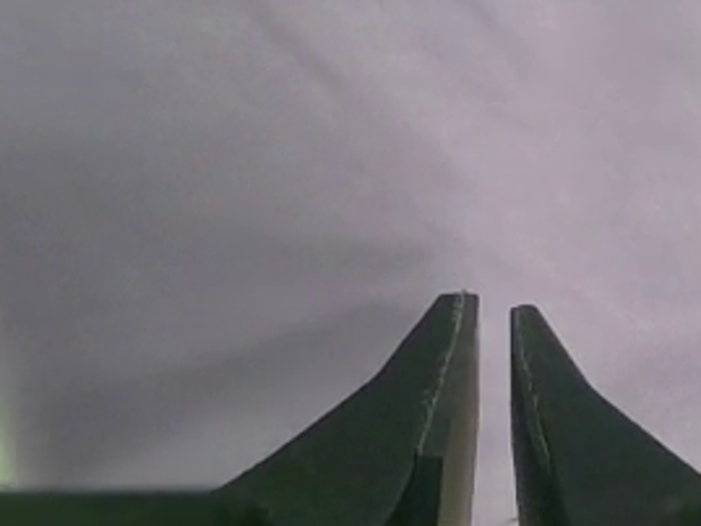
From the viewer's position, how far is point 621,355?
181 mm

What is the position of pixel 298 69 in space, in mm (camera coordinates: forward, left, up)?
(155, 8, 29)

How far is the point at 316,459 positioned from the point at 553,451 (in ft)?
0.067

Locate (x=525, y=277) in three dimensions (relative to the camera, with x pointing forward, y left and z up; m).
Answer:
(0.174, -0.030, -0.002)

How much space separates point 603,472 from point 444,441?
2.7 cm

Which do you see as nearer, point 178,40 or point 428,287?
point 178,40

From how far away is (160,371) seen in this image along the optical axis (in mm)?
171

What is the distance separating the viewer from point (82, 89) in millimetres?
152

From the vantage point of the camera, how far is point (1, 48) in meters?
0.150

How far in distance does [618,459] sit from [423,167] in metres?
0.085

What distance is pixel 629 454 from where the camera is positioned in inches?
3.44

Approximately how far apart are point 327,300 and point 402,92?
3.7 cm

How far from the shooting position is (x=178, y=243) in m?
0.163

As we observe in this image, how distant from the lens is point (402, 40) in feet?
0.507

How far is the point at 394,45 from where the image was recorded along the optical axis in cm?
15.5

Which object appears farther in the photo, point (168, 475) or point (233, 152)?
point (168, 475)

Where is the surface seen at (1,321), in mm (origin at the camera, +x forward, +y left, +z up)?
(169, 54, -9)

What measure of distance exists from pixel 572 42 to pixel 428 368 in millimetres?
68

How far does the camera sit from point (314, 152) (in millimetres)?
160

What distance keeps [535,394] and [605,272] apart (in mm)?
76

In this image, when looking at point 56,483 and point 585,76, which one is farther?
point 56,483
